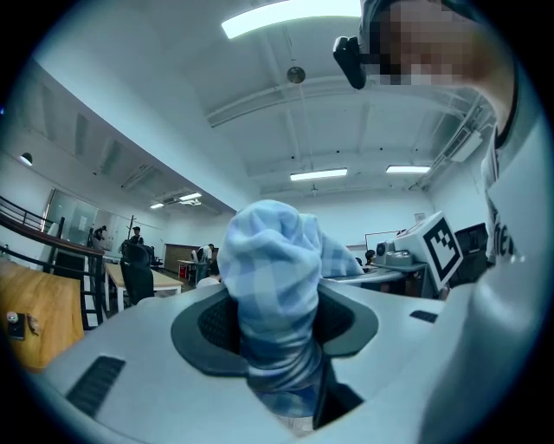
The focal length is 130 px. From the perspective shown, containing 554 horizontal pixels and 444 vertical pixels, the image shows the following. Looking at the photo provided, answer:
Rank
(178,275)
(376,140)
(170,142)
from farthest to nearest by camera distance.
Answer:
(178,275)
(376,140)
(170,142)

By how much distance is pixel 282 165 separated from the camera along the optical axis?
2.948m

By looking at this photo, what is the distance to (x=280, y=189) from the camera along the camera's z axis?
3752 mm

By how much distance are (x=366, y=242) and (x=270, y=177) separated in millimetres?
3002

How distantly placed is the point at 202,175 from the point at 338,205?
11.294 ft

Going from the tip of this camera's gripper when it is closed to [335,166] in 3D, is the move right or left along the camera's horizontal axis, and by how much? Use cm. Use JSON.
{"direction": "right", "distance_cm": 136.8}

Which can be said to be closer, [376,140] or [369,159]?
[376,140]

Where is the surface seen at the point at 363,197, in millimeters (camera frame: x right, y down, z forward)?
(2587, -618, 3402)

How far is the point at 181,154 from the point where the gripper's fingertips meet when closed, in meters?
2.018

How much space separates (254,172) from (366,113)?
2637 mm

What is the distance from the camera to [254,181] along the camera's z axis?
139.61 inches

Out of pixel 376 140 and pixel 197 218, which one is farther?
pixel 197 218

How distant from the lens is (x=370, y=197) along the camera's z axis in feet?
10.963

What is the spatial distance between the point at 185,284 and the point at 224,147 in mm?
4084

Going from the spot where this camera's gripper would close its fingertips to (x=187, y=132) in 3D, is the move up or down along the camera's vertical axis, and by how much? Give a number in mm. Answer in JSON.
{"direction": "up", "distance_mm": 1285}

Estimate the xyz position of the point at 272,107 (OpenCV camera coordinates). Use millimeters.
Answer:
(-45, -1709, 1653)

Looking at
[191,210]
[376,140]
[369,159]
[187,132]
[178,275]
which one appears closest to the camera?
[187,132]

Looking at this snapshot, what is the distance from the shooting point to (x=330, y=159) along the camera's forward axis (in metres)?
2.632

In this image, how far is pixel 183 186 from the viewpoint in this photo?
151.91 inches

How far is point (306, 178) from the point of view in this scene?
8.309 ft

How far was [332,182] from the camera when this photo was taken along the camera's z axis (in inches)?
133.38

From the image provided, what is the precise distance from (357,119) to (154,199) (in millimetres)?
7109

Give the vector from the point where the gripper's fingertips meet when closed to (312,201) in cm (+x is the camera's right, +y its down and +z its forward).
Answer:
(111.3, -55.0, 367.1)

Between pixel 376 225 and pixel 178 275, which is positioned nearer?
pixel 376 225

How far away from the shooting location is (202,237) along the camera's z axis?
14.803 ft

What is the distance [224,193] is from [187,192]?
8.402ft

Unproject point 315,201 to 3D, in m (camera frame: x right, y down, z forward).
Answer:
(1.195, -0.495, 3.760)
